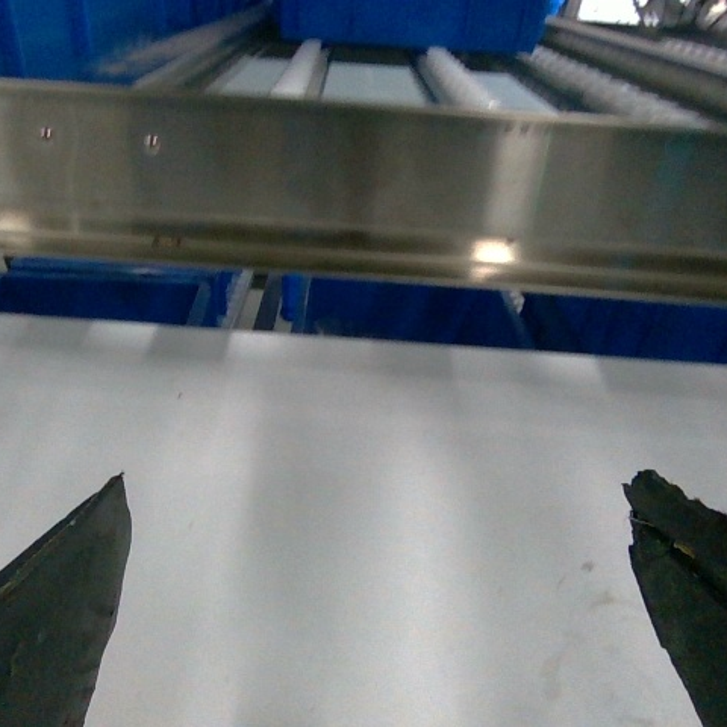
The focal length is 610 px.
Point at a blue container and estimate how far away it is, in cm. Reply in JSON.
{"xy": [483, 26], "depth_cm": 76.2}
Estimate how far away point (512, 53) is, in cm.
78.0
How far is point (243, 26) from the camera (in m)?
0.678
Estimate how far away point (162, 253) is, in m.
0.374
